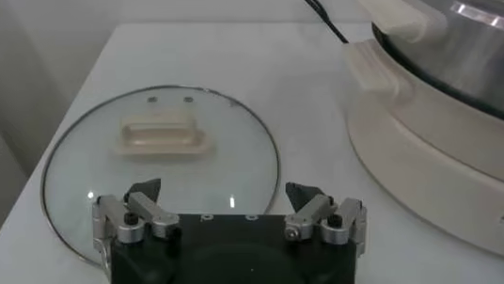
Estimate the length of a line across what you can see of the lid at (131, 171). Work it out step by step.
Physical size ≈ 27.8 cm
Edges: (42, 199), (268, 131)
Apparent size = sqrt((268 - 42)^2 + (199 - 131)^2) = 236 px
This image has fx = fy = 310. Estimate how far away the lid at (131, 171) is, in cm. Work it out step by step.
Depth = focal length * physical size / apparent size = 310 * 27.8 / 236 = 36.5 cm
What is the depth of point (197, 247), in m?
0.139
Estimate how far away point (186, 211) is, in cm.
32.4
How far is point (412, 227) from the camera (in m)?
0.310
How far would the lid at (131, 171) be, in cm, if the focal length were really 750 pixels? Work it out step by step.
Depth = focal length * physical size / apparent size = 750 * 27.8 / 236 = 88.3 cm
